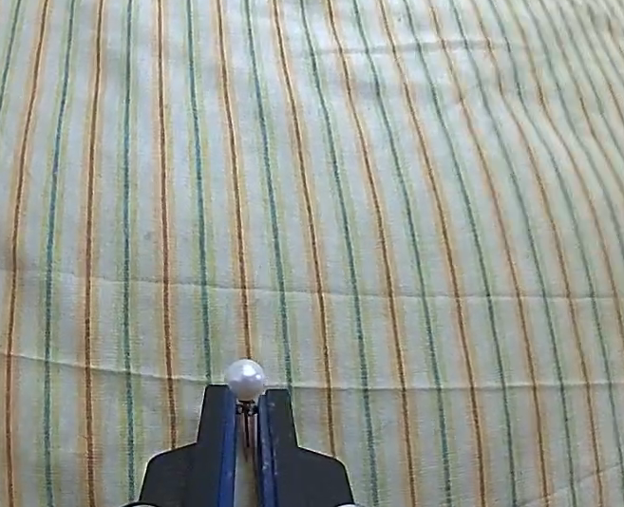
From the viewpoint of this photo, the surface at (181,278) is 13.5 cm away.
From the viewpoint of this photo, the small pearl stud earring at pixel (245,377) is 12.5 cm away.
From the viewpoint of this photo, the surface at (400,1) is 19.1 cm away.
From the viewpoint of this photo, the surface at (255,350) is 13.3 cm away.
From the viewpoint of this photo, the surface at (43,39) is 15.3 cm away.
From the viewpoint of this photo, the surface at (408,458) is 13.1 cm away.
